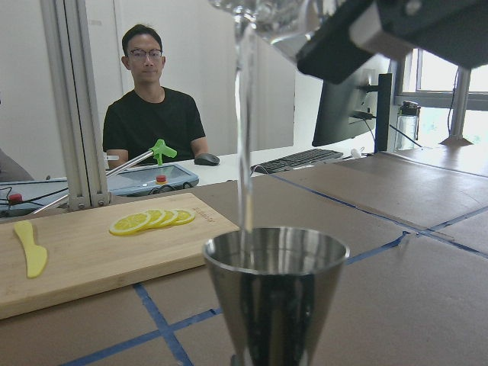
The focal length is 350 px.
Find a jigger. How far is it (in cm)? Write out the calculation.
Position in the image: (275, 278)
Edges: (217, 296), (332, 296)
Apparent size = 332 - 217 = 115 px
Real size ≈ 3.5 cm
Depth = focal length × real size / apparent size = 350 × 3.5 / 115 = 10.7 cm
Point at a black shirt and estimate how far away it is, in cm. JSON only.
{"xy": [136, 122], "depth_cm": 167.3}
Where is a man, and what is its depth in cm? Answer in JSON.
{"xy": [153, 112], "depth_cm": 170.7}
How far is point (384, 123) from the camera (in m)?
1.119
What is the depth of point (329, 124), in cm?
102.0
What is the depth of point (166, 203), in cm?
60.5
